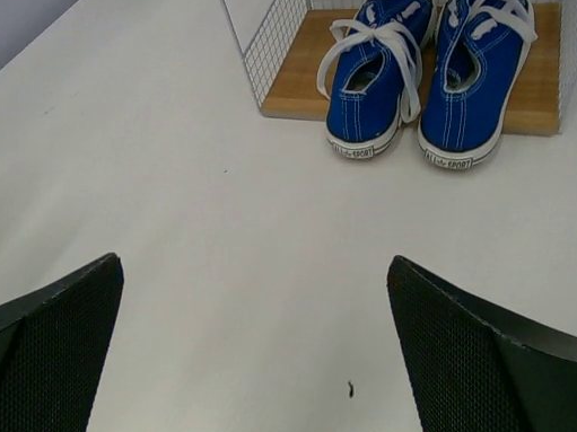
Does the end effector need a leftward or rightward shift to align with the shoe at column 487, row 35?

right

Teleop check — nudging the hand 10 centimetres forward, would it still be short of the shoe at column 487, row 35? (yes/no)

yes

